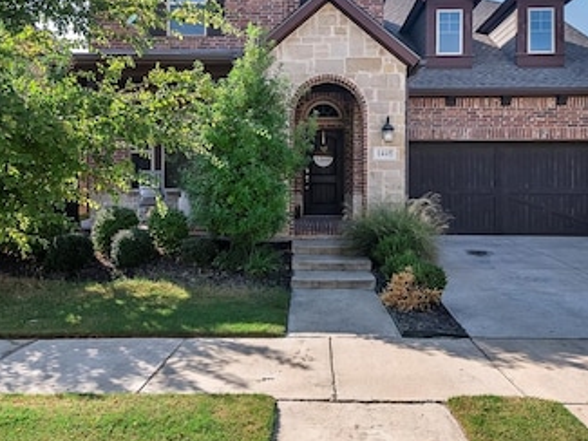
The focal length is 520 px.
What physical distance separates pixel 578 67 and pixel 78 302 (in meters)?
13.1

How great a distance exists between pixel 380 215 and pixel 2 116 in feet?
22.8

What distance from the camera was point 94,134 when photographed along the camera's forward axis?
2.71 m

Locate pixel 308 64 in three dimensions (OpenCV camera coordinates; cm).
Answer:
(28, -297, 966)

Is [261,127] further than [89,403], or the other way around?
[261,127]

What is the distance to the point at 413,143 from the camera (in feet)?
43.5

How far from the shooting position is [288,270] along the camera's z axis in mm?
8606

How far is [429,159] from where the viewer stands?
1328 cm

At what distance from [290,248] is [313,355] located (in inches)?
176

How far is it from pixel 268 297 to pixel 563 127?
964cm

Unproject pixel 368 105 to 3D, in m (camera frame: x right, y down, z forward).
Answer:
(1.41, -2.19, 9.73)

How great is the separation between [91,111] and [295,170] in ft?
19.4

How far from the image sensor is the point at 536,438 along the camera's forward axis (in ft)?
11.5

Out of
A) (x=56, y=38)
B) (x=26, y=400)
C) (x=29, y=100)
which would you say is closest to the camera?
(x=29, y=100)

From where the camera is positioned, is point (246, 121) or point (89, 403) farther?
point (246, 121)

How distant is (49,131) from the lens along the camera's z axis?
7.64 ft

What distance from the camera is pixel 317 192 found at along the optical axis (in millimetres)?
12078

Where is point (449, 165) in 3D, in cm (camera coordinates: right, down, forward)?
(401, -144, 1327)

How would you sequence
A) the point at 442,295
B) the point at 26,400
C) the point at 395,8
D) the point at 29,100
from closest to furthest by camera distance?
1. the point at 29,100
2. the point at 26,400
3. the point at 442,295
4. the point at 395,8

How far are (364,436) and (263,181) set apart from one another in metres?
4.96

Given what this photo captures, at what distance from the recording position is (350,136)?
1157cm

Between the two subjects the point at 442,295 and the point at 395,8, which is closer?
the point at 442,295

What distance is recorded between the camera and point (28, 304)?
6751 mm
